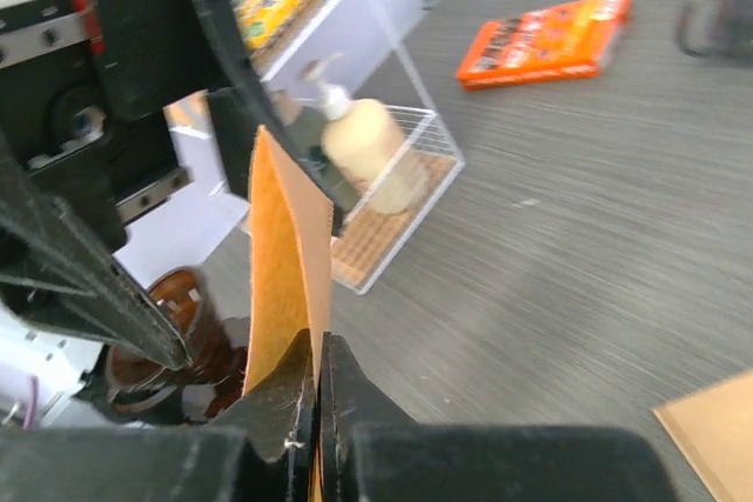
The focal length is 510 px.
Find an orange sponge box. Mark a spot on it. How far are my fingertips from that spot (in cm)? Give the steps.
Where the fingertips would meet: pixel (319, 341), depth ≈ 14.9 cm
Orange sponge box: pixel (552, 44), depth ≈ 57.6 cm
Ahead = object depth - fingertip depth = 57.6 - 14.9 = 42.7 cm
Right of the fingertips ≈ 25.8 cm
Down from the fingertips ≈ -29.1 cm
Total distance = sqrt(ahead^2 + right^2 + down^2) = sqrt(42.7^2 + 25.8^2 + (-29.1)^2) = 57.8 cm
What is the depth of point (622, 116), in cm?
49.4
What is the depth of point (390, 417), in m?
0.083
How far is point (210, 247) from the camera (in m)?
0.845
